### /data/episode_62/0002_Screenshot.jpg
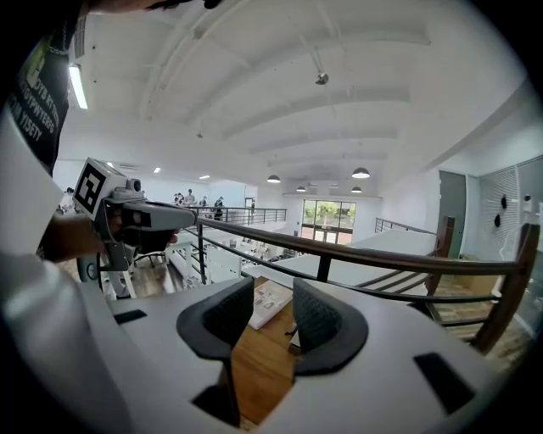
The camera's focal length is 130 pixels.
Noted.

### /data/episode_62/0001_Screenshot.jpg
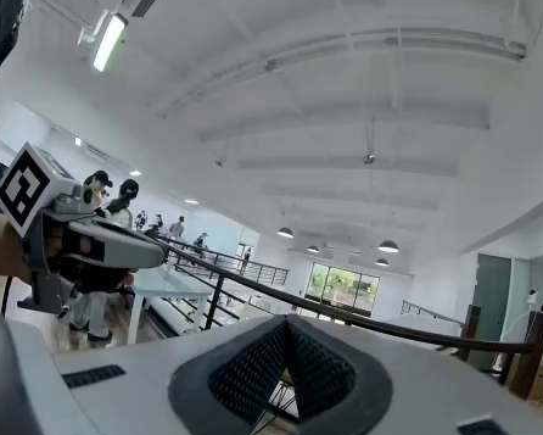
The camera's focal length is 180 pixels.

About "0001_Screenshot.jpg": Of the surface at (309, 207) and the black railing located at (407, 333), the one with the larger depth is the surface at (309, 207).
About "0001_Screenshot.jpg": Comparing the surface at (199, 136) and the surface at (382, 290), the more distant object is the surface at (382, 290).
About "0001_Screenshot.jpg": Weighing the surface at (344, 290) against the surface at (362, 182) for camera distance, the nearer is the surface at (362, 182).
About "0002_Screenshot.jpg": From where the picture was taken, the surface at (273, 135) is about 428 centimetres away.
